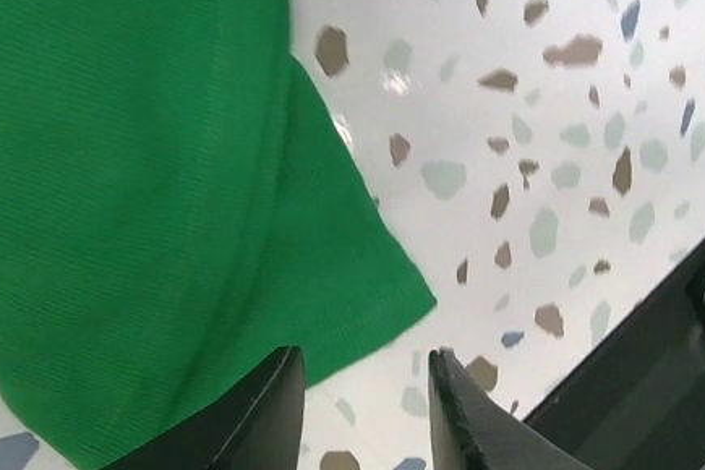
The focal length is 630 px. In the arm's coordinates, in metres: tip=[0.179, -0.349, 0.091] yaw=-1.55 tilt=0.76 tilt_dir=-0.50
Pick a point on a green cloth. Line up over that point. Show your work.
Green cloth: at (117, 183)
Going straight down, the gripper lands at: (282, 291)
Error right in the image ≈ -0.048 m
Error up in the image ≈ 0.038 m
Image right, in the arm's axes = (cos(yaw), sin(yaw)) = (cos(-1.55), sin(-1.55)) = (0.021, -1.000)
Image up, in the arm's axes = (-sin(yaw), cos(yaw)) = (1.000, 0.021)
Move = error right * image right + error up * image up = -0.048 * (0.021, -1.000) + 0.038 * (1.000, 0.021) = (0.037, 0.049) m
New position = tip + move = (0.179, -0.349) + (0.037, 0.049) = (0.216, -0.300) m
Length of the move = sqrt(0.037^2 + 0.049^2) = 0.061 m
Lined up before the move (within 0.02 m)? 0.061 >= 0.02, so no
